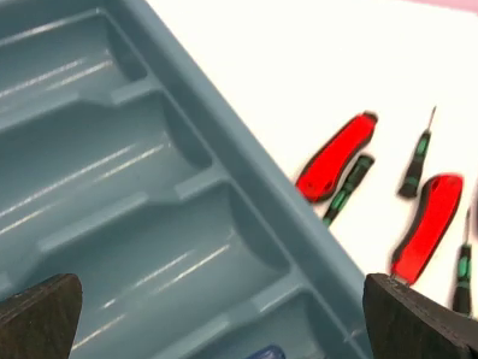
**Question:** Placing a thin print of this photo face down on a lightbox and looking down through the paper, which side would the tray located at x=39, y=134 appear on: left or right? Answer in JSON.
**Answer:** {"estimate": "right"}

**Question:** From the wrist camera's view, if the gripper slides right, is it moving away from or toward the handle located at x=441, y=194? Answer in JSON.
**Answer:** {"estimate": "toward"}

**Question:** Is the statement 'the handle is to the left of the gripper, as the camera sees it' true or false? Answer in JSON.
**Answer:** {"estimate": "false"}

